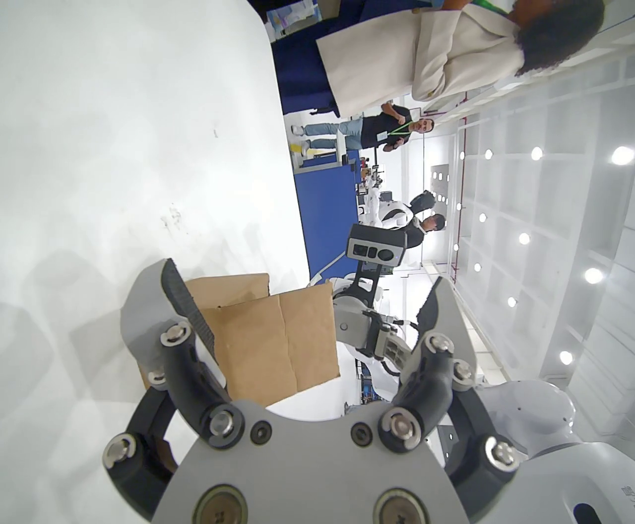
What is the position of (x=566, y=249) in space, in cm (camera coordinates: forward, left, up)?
(358.0, -419.3, 31.1)

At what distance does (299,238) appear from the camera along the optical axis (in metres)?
0.58

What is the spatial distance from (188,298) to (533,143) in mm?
6012

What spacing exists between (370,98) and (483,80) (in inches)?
14.38

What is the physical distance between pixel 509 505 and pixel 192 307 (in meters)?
0.47

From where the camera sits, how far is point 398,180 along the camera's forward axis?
6.22 meters

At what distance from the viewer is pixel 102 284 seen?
15.1 cm

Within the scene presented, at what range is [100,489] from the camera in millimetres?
133

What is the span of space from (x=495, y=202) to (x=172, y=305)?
253.44 inches

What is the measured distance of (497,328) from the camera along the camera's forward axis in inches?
196.36

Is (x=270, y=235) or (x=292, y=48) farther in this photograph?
(x=292, y=48)

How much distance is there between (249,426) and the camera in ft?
0.20

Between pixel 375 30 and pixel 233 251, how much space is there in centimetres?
83.0

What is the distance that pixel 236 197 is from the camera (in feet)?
1.05

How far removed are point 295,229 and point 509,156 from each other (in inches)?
234.07

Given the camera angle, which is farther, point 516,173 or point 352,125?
point 516,173

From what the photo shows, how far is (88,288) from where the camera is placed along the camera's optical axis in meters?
0.14

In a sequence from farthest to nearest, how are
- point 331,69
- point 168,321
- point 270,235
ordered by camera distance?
point 331,69 → point 270,235 → point 168,321

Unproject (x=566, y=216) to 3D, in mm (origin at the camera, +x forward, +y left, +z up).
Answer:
(3492, -4118, 828)

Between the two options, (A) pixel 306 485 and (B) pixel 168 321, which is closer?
(A) pixel 306 485

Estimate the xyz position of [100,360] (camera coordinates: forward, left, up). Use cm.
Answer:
(14.6, 13.5, -5.9)

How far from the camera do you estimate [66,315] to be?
0.13 m

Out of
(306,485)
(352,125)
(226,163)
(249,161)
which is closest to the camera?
(306,485)
